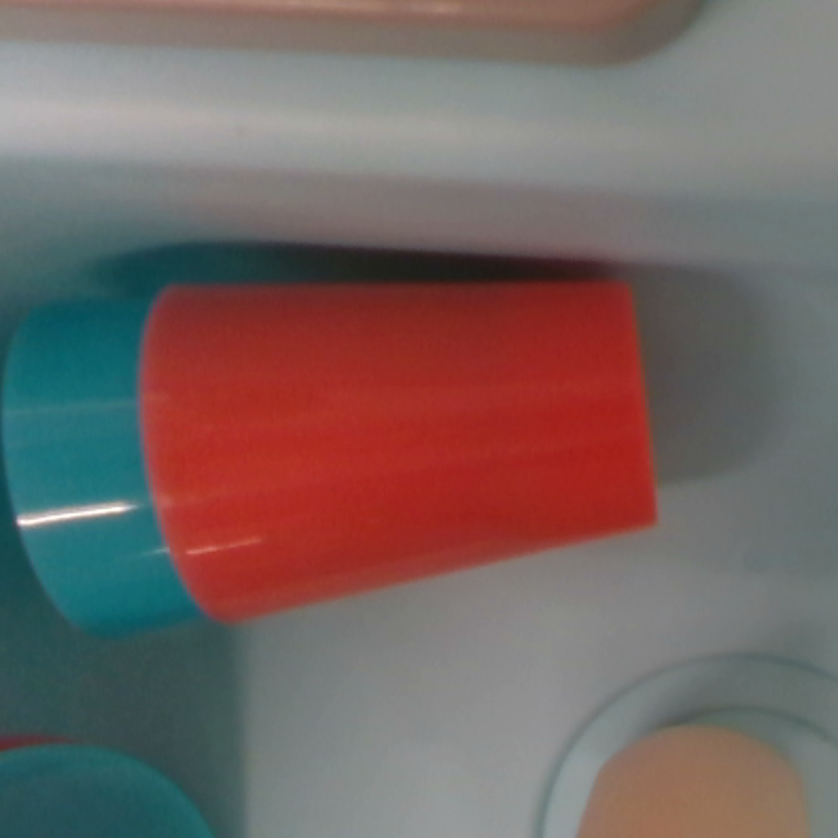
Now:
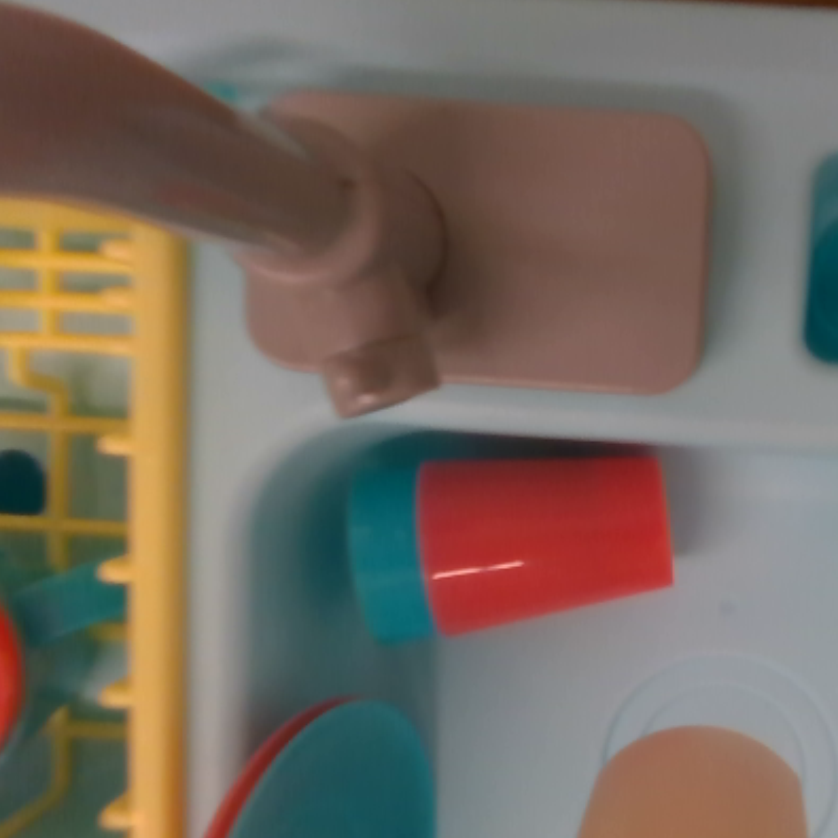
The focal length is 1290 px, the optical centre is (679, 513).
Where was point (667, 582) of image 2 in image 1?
[645, 520]
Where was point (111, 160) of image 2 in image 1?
out of view
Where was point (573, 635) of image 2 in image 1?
[484, 621]
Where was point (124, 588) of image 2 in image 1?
out of view
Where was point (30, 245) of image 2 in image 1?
out of view
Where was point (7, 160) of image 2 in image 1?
out of view
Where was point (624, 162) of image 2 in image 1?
out of view
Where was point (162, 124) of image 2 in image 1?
out of view
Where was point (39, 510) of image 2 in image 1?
out of view
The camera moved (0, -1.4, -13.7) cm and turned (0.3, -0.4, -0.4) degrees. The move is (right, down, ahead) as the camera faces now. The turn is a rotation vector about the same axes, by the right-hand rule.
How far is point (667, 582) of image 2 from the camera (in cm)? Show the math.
In image 1: (645, 520)
Lens distortion: small
With the camera's turn undone = (645, 520) rotated by (-0.3, 0.4, 0.4) degrees = (654, 527)
Shift in y = 527 − 582 = -55 px
Pixels from centre = 527 − 513 = 14 px
Depth = (focal length × move down − pixels from centre × move ahead) ÷ shift = (1290 × (-1.4) − 14 × (-13.7)) ÷ (-55) = (-1806 − (-191.8)) ÷ (-55) = -1614.2 ÷ (-55) = 29.3 cm
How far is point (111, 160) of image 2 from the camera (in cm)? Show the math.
In image 1: out of view, so can't triangulate
Depth by eye ≈ 13.2 cm
